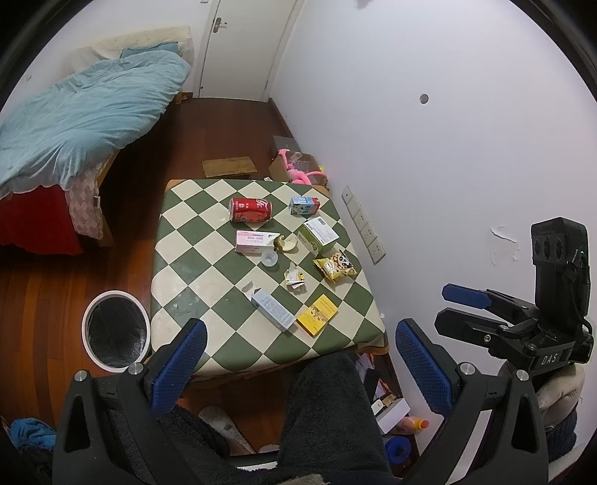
distance from camera to the spot at pixel (158,86): 93.6 centimeters
lens-to-spot at pixel (412,105) distance: 69.5 centimeters
the spot at pixel (209,121)/the spot at pixel (151,106) closer to camera: The spot at pixel (151,106)
farther of the spot at pixel (192,331) and the spot at pixel (206,96): The spot at pixel (206,96)
